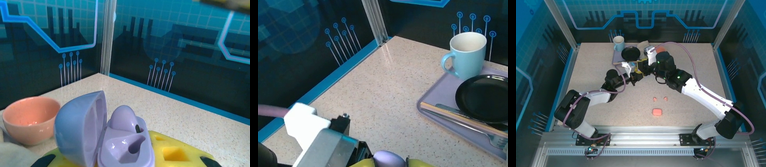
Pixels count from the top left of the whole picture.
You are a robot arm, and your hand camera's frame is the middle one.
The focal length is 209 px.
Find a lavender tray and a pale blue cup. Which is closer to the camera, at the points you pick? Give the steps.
Lavender tray: pixel (443, 91), depth ≈ 54.0 cm
Pale blue cup: pixel (467, 54), depth ≈ 47.4 cm
Comparison: 47.4 < 54.0
Closer to the camera: pale blue cup
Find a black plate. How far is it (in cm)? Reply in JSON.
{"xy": [491, 96], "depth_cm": 47.9}
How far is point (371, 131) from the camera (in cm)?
51.7
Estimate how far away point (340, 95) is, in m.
0.645
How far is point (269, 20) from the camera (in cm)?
55.7
